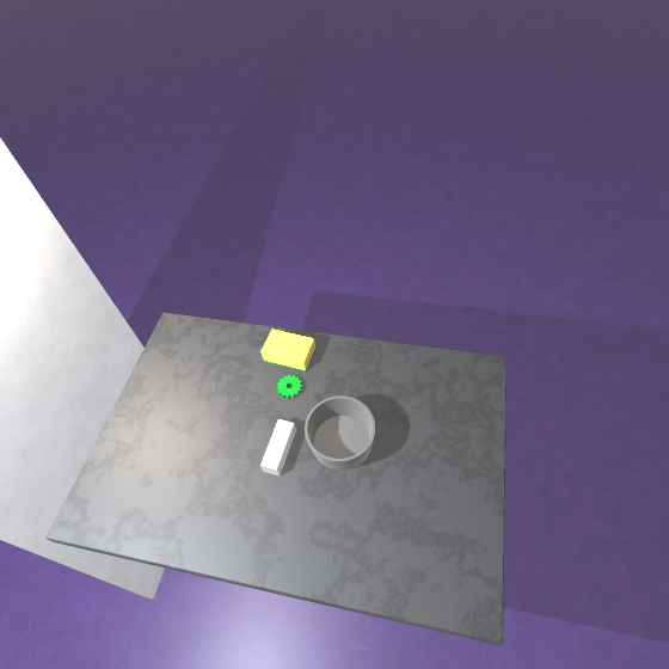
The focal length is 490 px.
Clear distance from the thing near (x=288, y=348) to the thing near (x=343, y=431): 11.3 centimeters
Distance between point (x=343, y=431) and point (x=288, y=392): 14.1 centimeters
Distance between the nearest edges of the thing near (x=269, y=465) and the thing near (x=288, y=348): 13.0 centimeters
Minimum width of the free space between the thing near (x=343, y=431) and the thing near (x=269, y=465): 3.1 centimeters
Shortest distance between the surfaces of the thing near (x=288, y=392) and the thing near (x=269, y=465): 5.9 centimeters
